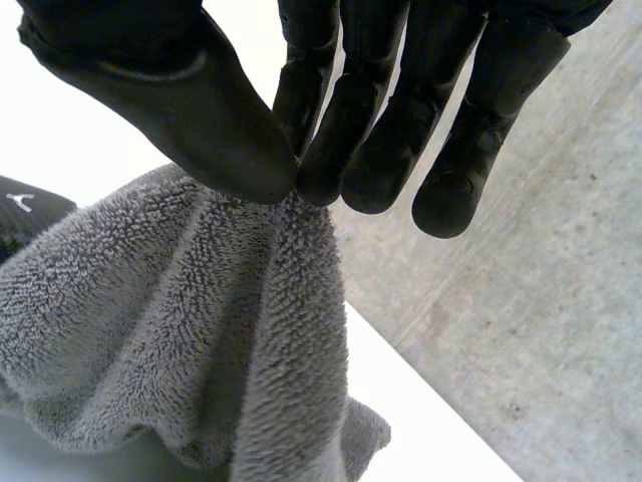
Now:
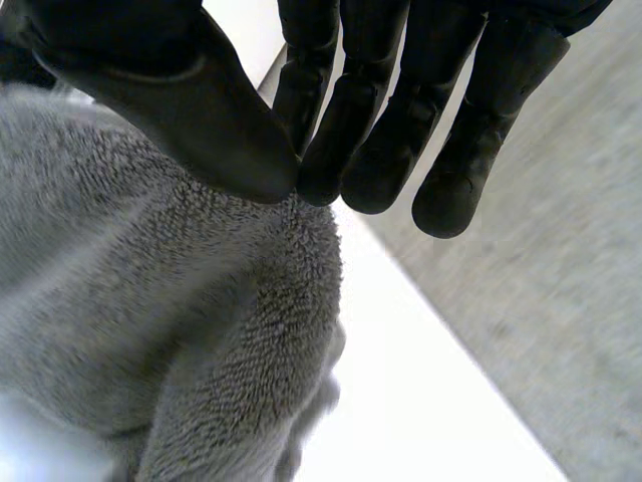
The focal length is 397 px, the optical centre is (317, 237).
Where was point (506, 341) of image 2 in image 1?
[522, 423]
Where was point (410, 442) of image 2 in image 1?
out of view
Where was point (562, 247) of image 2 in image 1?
[559, 315]
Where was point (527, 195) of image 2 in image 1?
[513, 266]
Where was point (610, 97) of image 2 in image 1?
[572, 169]
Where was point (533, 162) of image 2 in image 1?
[513, 233]
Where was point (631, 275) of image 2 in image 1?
[635, 338]
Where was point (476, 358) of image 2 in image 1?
[495, 446]
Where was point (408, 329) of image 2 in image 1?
[418, 423]
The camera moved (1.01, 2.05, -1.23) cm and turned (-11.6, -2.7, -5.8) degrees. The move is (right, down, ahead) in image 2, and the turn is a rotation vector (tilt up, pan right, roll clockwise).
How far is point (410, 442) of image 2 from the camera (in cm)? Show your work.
Match in image 1: out of view, so can't triangulate
Estimated depth ≈ 50.4 cm
